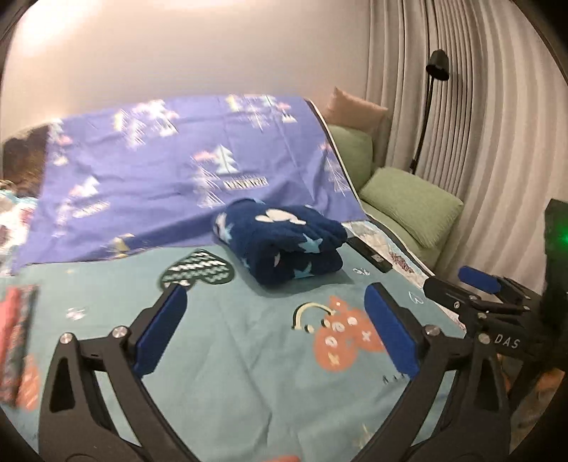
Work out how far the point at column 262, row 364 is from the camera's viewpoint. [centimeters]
22.2
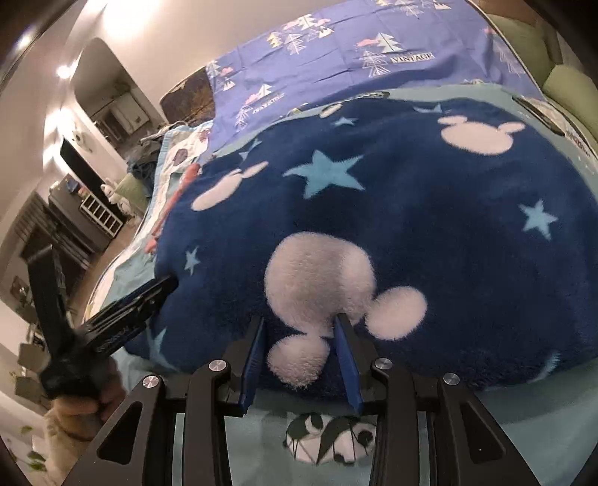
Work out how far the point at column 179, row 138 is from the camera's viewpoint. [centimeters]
102.3
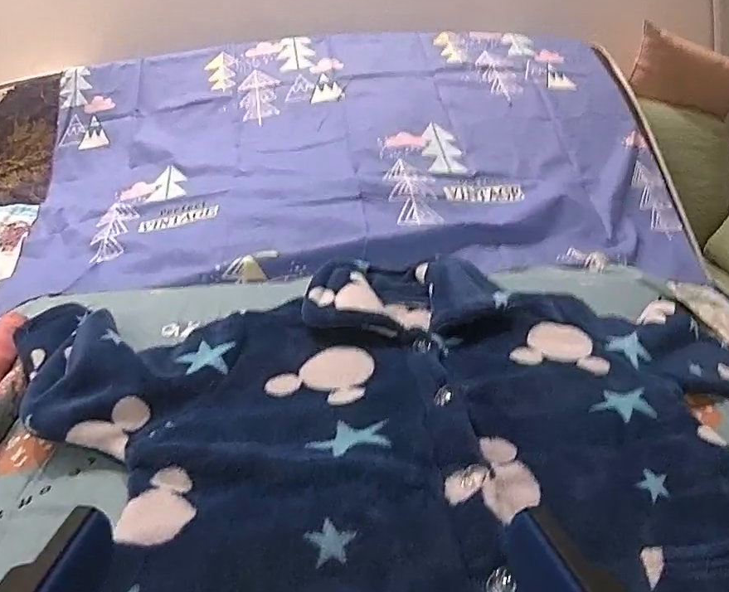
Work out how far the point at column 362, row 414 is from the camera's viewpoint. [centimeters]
33.6
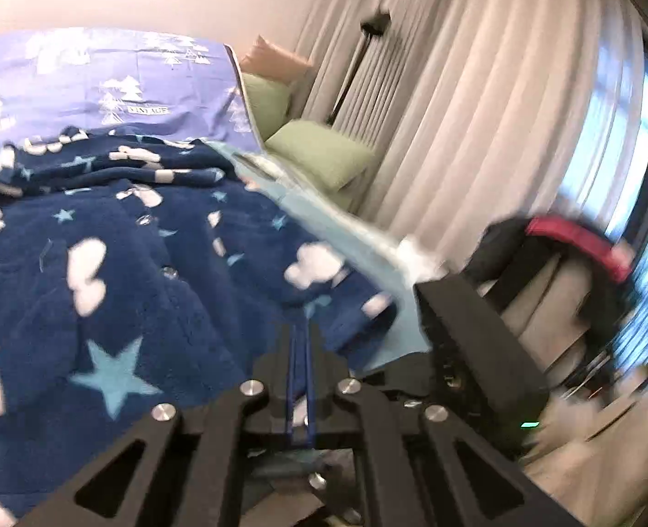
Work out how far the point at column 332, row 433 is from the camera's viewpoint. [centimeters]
6.4
